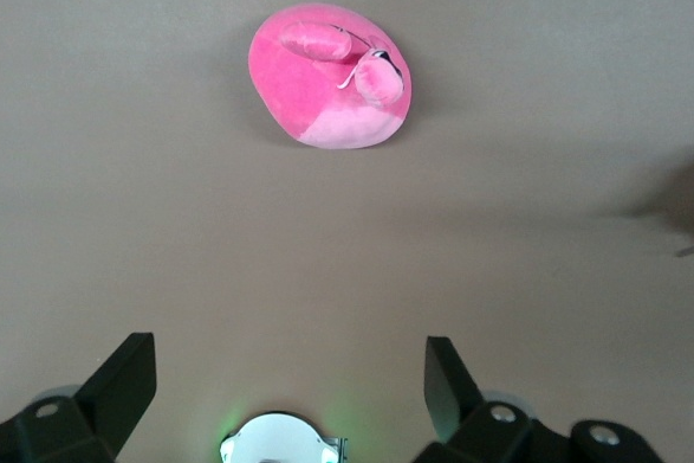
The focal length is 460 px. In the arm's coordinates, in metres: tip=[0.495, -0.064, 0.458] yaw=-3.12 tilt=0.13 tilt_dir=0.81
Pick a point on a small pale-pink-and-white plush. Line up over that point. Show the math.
Small pale-pink-and-white plush: pixel (328, 83)
Spot straight below the gripper: (341, 179)
Error right in the image ≈ -0.005 m
Error up in the image ≈ 0.114 m
Image right, in the arm's axes = (cos(yaw), sin(yaw)) = (cos(-3.12), sin(-3.12)) = (-1.000, -0.022)
Image up, in the arm's axes = (-sin(yaw), cos(yaw)) = (0.022, -1.000)
Move = error right · image right + error up · image up = -0.005 · (-1.000, -0.022) + 0.114 · (0.022, -1.000) = (0.008, -0.114) m
Target = tip + move = (0.495, -0.064) + (0.008, -0.114) = (0.503, -0.178) m
Length of the move = √(0.008² + (-0.114)²) = 0.114 m
Lined up already (within 0.02 m)? 0.114 ≥ 0.02, so no
